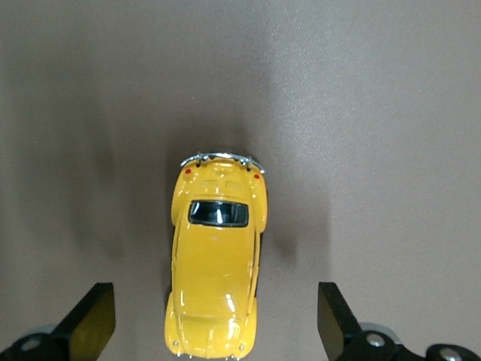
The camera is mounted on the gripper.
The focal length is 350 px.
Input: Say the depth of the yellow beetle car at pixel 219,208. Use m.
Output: 0.145 metres
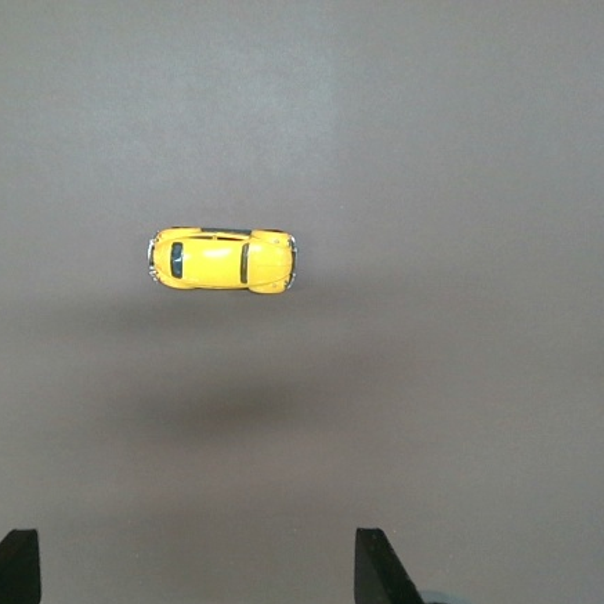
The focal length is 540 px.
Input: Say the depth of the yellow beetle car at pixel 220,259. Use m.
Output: 0.381 metres
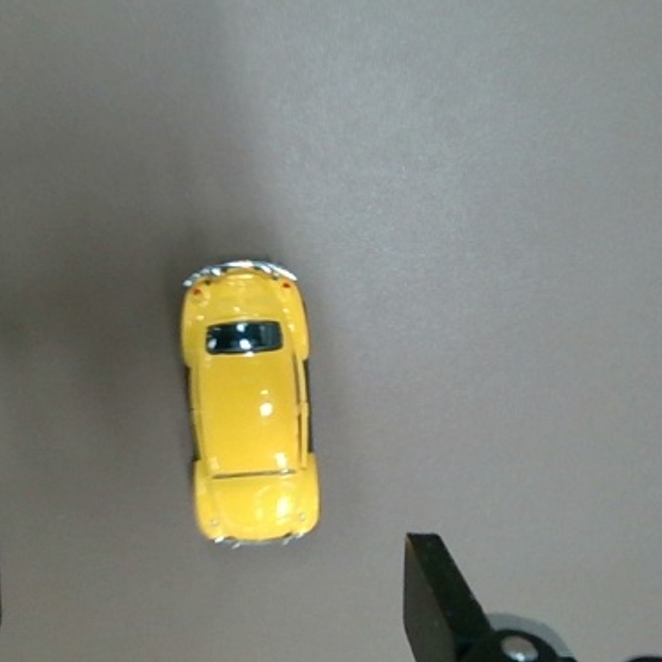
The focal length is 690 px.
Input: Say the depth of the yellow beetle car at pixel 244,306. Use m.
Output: 0.239 metres
